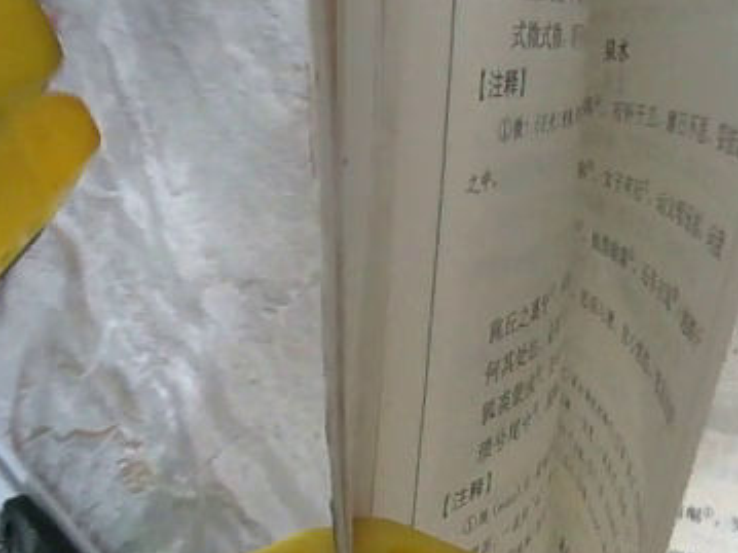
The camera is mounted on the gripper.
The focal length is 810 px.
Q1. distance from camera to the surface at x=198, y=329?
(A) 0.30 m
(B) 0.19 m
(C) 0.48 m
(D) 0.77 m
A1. A

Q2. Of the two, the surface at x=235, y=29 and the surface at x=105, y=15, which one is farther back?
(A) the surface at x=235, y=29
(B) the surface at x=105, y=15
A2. B

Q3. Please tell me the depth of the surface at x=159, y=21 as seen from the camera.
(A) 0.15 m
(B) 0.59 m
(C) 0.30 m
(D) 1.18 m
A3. C

